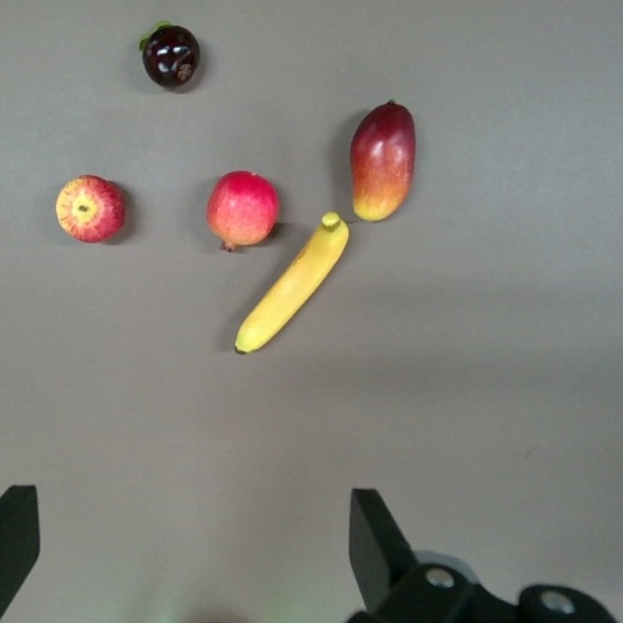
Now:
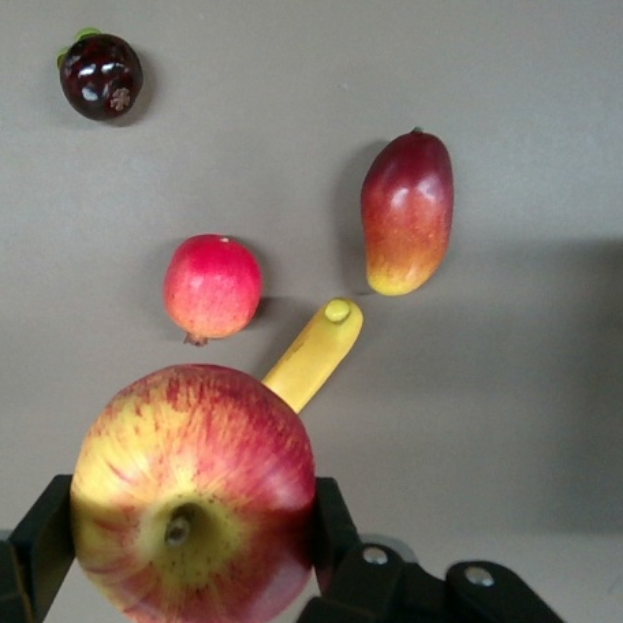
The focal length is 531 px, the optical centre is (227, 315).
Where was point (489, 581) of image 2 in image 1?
on the gripper
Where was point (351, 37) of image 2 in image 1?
[348, 35]
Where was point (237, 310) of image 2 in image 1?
[260, 222]
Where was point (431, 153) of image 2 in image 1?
[400, 118]
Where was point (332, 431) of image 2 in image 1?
[324, 325]
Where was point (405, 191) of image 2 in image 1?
[381, 143]
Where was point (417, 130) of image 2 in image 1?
[391, 101]
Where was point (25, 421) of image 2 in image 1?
[95, 312]
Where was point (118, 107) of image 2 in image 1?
[182, 77]
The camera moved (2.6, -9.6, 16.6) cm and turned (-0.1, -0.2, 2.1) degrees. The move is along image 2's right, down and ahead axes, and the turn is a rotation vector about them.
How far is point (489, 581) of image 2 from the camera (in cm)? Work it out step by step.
Match in image 1: it moves with the camera, so can't triangulate
Depth by eye ≈ 10.0 cm
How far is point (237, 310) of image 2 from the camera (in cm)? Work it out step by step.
Match in image 1: (260, 222)
Lens distortion: small
Corrected for the turn = (260, 222) rotated by (0.1, 0.2, -2.1) degrees = (258, 220)
Disparity in y = 220 − 310 = -90 px
Pixels from centre = 220 − 315 = -95 px
Depth = (focal length × move down − pixels from centre × move ahead) / disparity = (531 × (-9.6) − (-95) × 16.6) / (-90) = (-5097.6 − (-1577)) / (-90) = -3520.6 / (-90) = 39.1 cm
